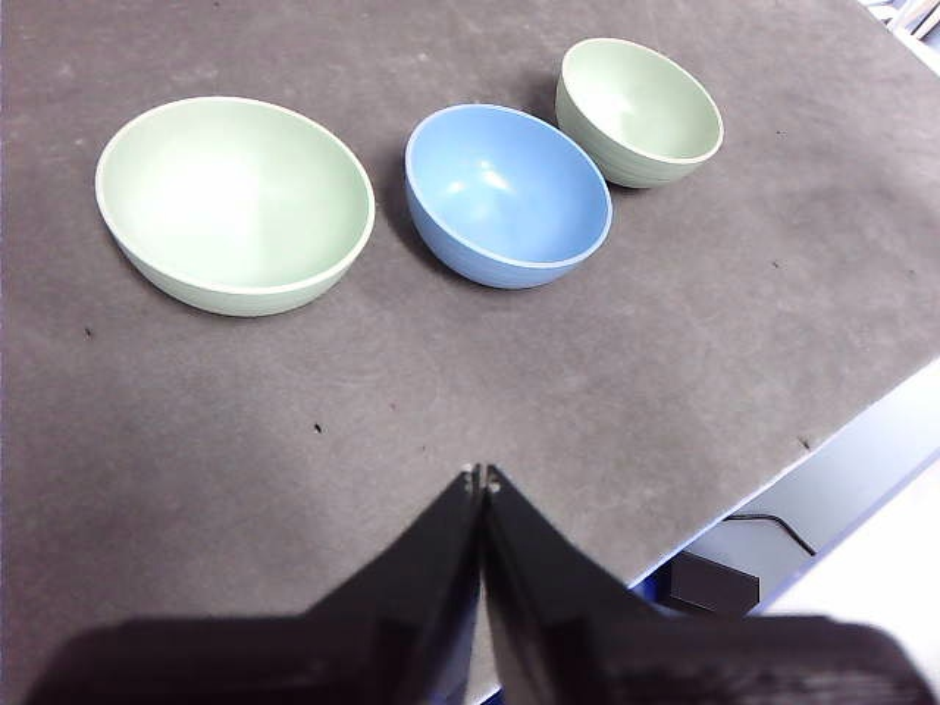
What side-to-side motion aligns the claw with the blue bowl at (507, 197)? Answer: 0.7 inches to the right
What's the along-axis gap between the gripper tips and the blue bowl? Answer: 14.5 inches
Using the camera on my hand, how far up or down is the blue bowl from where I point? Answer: 0.4 inches up
